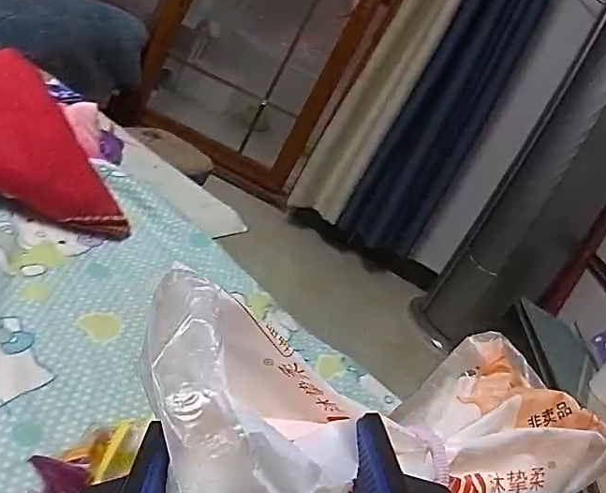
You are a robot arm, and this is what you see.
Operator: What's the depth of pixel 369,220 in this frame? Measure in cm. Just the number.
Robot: 228.1
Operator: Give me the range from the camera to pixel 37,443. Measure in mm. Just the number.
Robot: 266
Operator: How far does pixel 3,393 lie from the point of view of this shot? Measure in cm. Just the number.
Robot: 28.2
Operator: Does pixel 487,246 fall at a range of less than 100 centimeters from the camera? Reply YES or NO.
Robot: NO
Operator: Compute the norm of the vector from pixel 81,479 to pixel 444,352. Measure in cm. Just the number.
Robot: 193.0
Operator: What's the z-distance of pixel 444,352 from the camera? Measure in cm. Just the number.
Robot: 203.6
